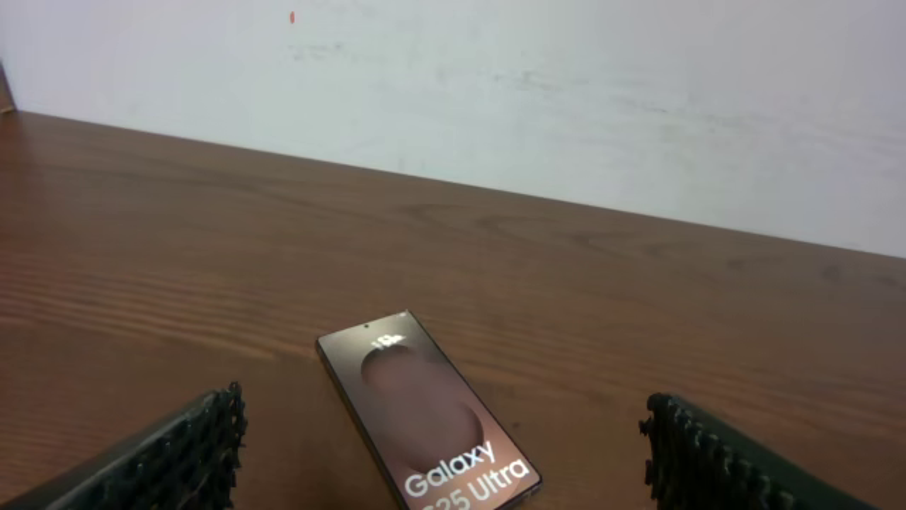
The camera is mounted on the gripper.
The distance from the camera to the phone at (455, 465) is 25.8 centimetres.
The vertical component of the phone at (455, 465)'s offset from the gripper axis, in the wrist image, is 14.7 centimetres down.
